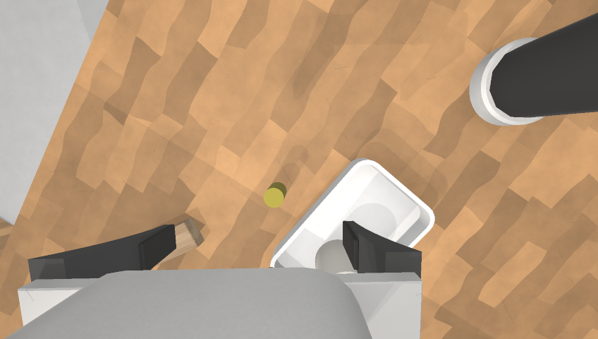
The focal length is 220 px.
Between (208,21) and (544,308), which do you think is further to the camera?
(544,308)

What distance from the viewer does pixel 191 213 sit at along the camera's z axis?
287mm

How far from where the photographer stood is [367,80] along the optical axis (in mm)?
254

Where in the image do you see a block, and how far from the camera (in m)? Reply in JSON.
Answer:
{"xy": [185, 239], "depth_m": 0.270}

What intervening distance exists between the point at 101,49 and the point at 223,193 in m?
0.227

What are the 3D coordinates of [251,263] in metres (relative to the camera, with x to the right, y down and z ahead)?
(-0.065, 0.128, 0.294)

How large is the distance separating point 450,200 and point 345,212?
0.133 meters

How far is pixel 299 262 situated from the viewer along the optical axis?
0.287 metres

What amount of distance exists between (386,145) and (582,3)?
254 mm

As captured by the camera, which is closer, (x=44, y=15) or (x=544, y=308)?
(x=544, y=308)

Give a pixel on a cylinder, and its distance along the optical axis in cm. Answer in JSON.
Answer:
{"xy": [275, 195], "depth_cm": 24.4}

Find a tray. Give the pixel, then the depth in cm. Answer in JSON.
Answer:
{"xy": [358, 205], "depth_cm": 27.3}

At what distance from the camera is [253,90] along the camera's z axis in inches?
10.27

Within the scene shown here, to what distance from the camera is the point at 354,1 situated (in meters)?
0.243

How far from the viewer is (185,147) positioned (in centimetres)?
27.4

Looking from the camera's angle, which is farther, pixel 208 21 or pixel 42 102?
pixel 42 102

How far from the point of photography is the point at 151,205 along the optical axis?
0.942 feet

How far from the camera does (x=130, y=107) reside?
0.270 m

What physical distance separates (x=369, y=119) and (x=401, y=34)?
0.326 ft

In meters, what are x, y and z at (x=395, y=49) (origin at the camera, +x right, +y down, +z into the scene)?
(0.112, -0.138, 0.248)
